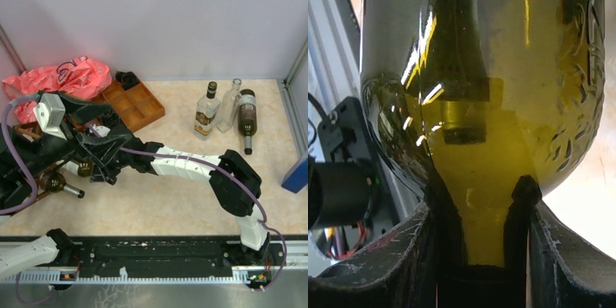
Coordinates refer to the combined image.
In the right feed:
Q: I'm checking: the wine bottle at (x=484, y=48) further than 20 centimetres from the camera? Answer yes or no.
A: No
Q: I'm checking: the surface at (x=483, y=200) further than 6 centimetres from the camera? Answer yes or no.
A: Yes
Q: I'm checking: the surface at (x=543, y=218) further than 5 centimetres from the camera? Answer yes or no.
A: Yes
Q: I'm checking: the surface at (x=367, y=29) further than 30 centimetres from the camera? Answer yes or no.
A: No
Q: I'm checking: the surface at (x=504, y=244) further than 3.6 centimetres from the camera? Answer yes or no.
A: Yes
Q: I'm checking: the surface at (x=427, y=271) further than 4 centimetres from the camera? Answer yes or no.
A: Yes
